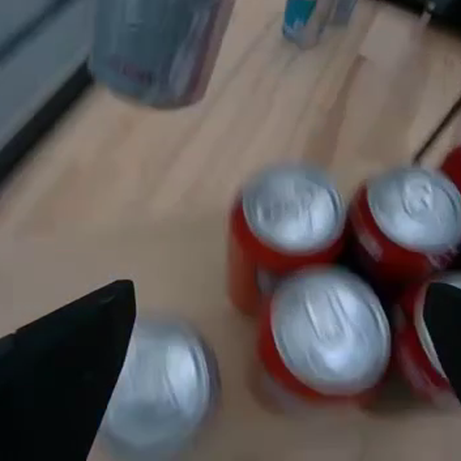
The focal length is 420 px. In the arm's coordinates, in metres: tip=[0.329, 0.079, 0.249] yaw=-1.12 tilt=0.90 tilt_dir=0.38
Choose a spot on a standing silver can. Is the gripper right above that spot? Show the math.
Standing silver can: pixel (157, 381)
Where the gripper would land: (236, 419)
Offset right in the image: about -0.040 m
Offset up in the image: about -0.003 m
Image right, in the arm's axes = (cos(yaw), sin(yaw)) = (cos(-1.12), sin(-1.12)) = (0.436, -0.900)
Image up, in the arm's axes = (-sin(yaw), cos(yaw)) = (0.900, 0.436)
Move = offset right * image right + offset up * image up = -0.040 * (0.436, -0.900) + (-0.003) * (0.900, 0.436) = (-0.020, 0.035) m
Target = tip + move = (0.329, 0.079) + (-0.020, 0.035) = (0.309, 0.114) m
Length of the move = sqrt((-0.020)^2 + 0.035^2) = 0.040 m
Lined up (within 0.02 m)? 0.040 >= 0.02, so no
